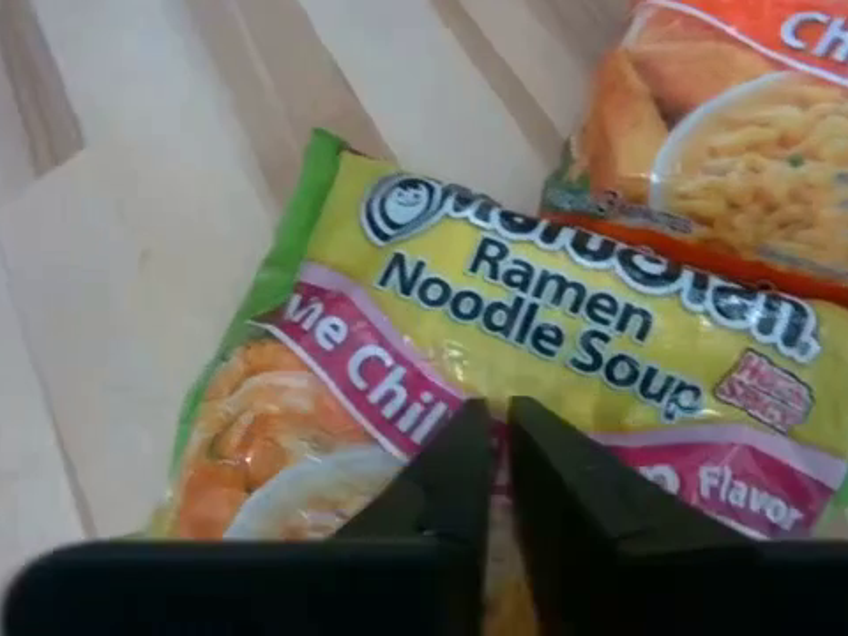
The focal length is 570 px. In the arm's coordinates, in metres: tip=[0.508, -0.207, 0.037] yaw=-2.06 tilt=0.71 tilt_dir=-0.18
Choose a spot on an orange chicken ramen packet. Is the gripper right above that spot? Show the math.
Orange chicken ramen packet: at (818, 122)
Spot straight below the gripper: (532, 445)
Offset right in the image ≈ 0.066 m
Offset up in the image ≈ 0.059 m
Image right, in the arm's axes = (cos(yaw), sin(yaw)) = (cos(-2.06), sin(-2.06)) = (-0.470, -0.883)
Image up, in the arm's axes = (-sin(yaw), cos(yaw)) = (0.883, -0.470)
Move = offset right × image right + offset up × image up = 0.066 × (-0.470, -0.883) + 0.059 × (0.883, -0.470) = (0.021, -0.086) m
New position = tip + move = (0.508, -0.207) + (0.021, -0.086) = (0.529, -0.293) m
Distance to move = √(0.021² + (-0.086)²) = 0.089 m
Lined up (within 0.02 m)? 0.089 ≥ 0.02, so no
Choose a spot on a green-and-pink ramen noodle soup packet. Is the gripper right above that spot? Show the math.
Green-and-pink ramen noodle soup packet: at (592, 327)
Spot straight below the gripper: (532, 445)
Offset right in the image ≈ 0.018 m
Offset up in the image ≈ 0.017 m
Image right, in the arm's axes = (cos(yaw), sin(yaw)) = (cos(-2.06), sin(-2.06)) = (-0.470, -0.883)
Image up, in the arm's axes = (-sin(yaw), cos(yaw)) = (0.883, -0.470)
Move = offset right × image right + offset up × image up = 0.018 × (-0.470, -0.883) + 0.017 × (0.883, -0.470) = (0.007, -0.024) m
New position = tip + move = (0.508, -0.207) + (0.007, -0.024) = (0.515, -0.231) m
Distance to move = √(0.007² + (-0.024)²) = 0.025 m
Lined up (within 0.02 m)? 0.025 ≥ 0.02, so no
